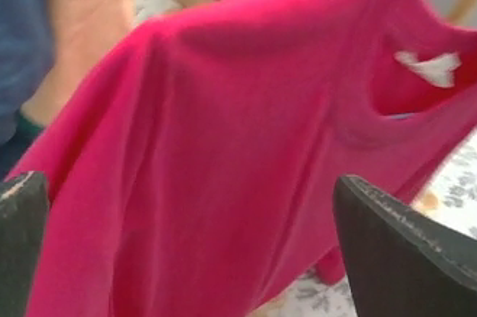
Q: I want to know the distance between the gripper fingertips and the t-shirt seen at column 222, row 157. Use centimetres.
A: around 8.8 cm
